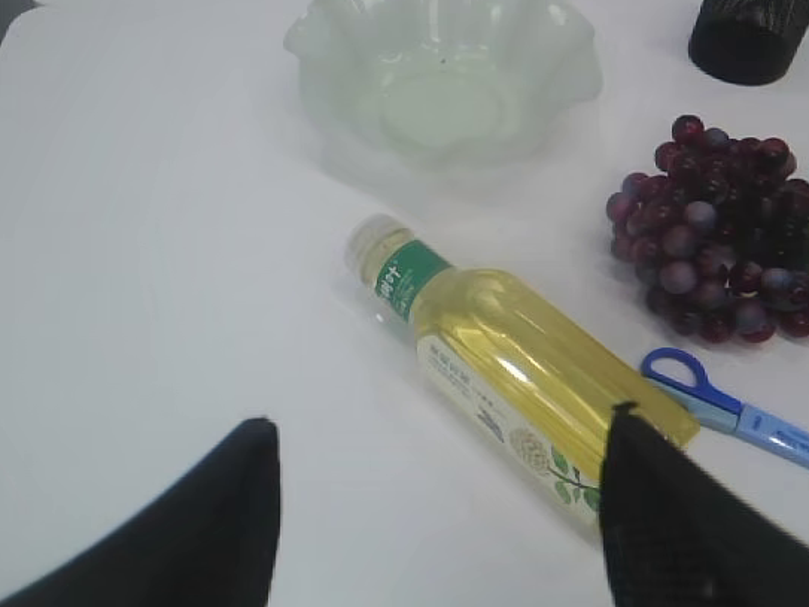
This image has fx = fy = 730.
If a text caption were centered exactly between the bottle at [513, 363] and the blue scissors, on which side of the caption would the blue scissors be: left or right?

right

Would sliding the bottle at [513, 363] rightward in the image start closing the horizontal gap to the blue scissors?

yes

